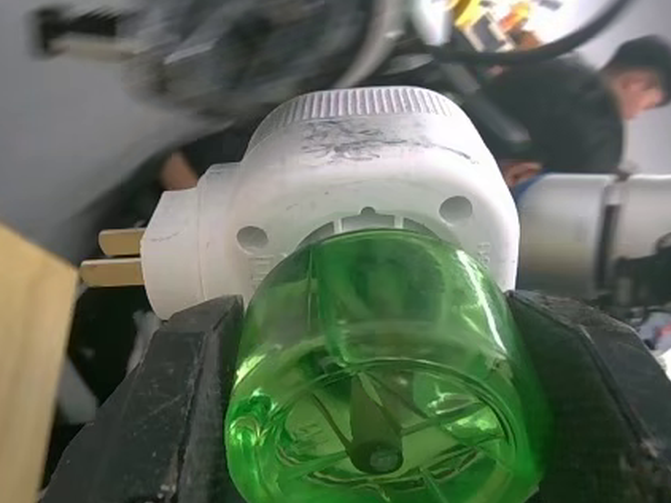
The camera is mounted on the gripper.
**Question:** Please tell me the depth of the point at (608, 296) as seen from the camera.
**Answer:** Estimated at 0.310 m.

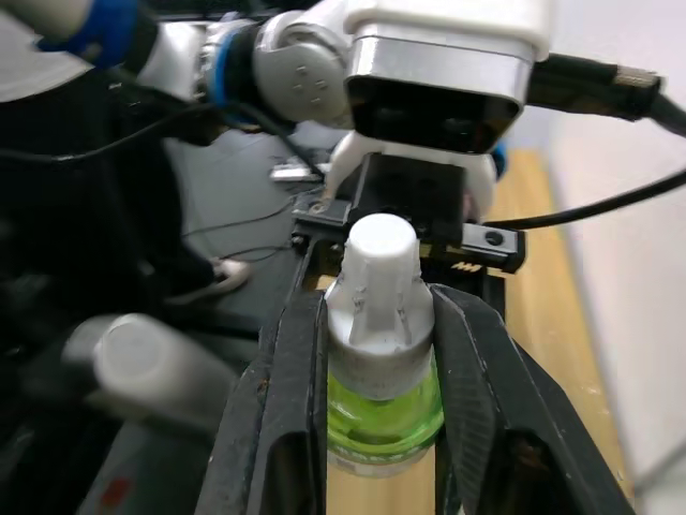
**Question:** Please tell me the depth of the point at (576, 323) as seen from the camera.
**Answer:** Estimated at 0.406 m.

